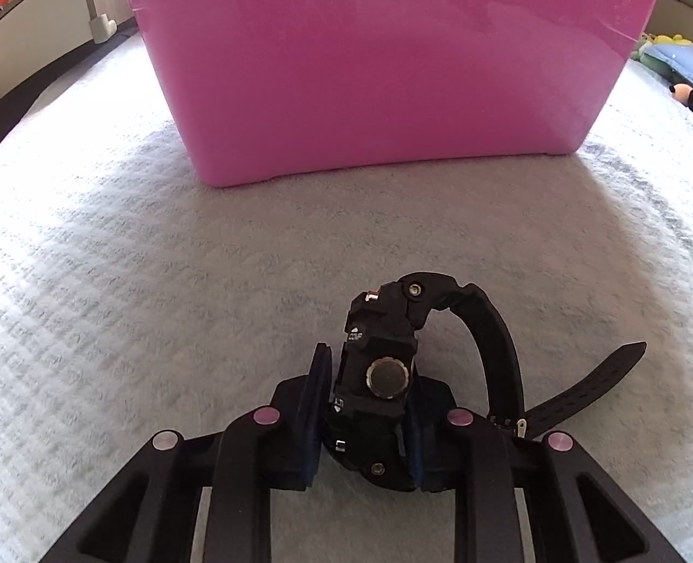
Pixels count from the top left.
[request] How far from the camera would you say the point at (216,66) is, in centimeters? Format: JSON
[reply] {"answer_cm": 12.0}
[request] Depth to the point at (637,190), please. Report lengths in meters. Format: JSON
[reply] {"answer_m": 0.195}
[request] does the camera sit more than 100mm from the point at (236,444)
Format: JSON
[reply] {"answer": false}
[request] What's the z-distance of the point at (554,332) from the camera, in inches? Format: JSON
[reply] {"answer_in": 5.3}
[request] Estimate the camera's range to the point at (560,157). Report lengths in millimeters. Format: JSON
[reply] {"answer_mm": 215}
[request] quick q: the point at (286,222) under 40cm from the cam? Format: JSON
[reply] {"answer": true}
